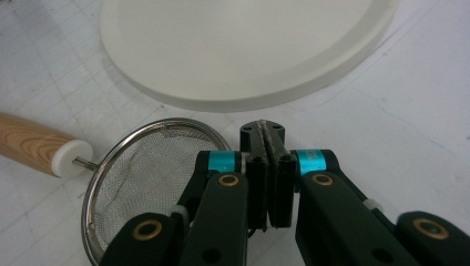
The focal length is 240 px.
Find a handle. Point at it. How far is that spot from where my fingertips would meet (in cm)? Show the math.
Where the fingertips would meet: at (254, 150), depth ≈ 11.2 cm
Handle: at (44, 149), depth ≈ 11.7 cm
Ahead = object depth - fingertip depth = 11.7 - 11.2 = 0.5 cm
Right of the fingertips ≈ -10.2 cm
Down from the fingertips ≈ 0.0 cm
Straight-line distance = √(ahead² + right² + down²) = √(0.5² + (-10.2)² + 0.0²) = 10.2 cm
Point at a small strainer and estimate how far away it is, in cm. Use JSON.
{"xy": [144, 170], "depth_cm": 11.1}
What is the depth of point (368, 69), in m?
0.13
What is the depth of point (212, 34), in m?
0.14
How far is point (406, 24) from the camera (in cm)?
13.5
